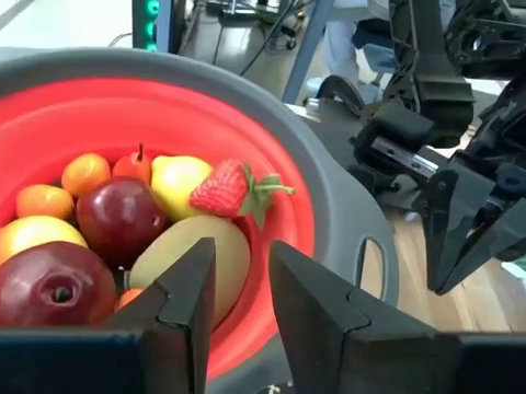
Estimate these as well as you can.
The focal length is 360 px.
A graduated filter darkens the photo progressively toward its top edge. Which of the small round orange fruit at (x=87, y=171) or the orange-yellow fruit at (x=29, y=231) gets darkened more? the small round orange fruit
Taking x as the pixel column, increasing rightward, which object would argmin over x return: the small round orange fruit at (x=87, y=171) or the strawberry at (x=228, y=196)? the small round orange fruit
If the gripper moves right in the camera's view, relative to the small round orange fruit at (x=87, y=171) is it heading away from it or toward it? away from it
